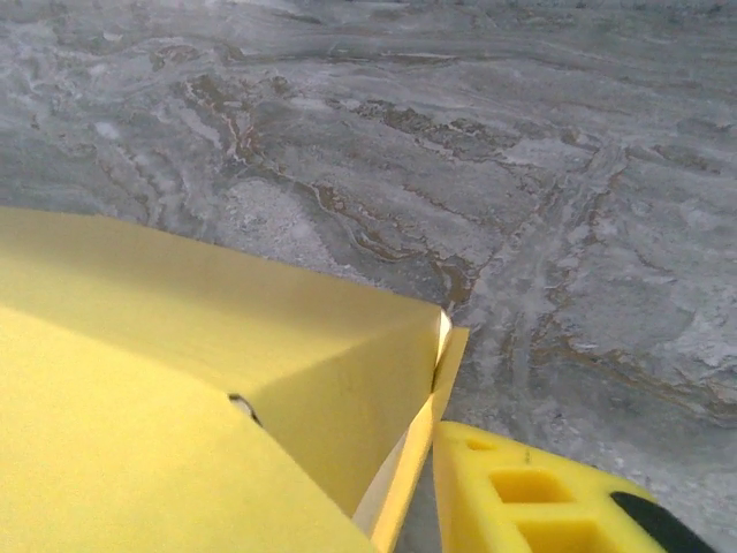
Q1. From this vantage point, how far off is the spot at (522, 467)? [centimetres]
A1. 7.2 cm

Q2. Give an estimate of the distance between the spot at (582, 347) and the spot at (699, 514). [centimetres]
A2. 7.2 cm

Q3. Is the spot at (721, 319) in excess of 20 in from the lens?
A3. no

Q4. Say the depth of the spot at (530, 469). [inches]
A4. 2.8 in

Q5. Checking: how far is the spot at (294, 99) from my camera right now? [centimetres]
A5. 35.2 cm

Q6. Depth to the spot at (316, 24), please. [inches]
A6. 17.2 in

